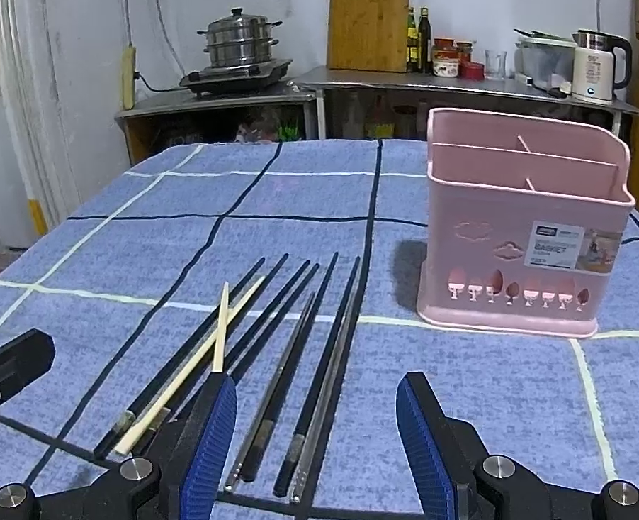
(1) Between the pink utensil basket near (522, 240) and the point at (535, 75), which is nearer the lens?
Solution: pink utensil basket near (522, 240)
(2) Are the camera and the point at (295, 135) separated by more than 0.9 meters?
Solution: Yes
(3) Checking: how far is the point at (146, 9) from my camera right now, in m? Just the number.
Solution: 1.466
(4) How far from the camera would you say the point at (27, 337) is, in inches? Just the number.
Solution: 5.6
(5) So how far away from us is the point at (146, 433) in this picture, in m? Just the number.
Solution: 0.235
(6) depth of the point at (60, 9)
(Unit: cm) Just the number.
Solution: 104.5
